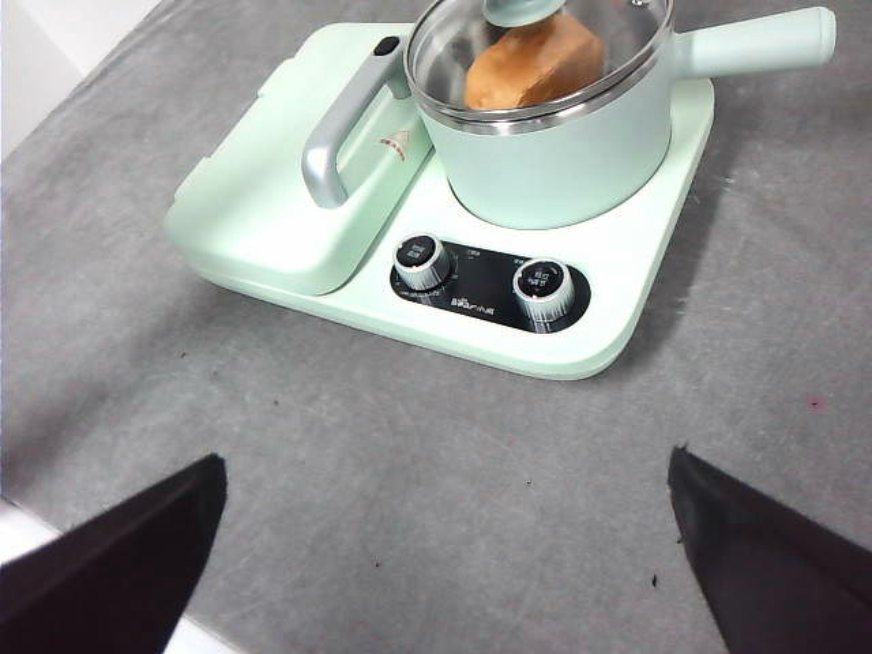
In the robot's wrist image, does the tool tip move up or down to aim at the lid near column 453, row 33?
up
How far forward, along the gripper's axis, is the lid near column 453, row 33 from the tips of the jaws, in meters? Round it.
roughly 0.32 meters
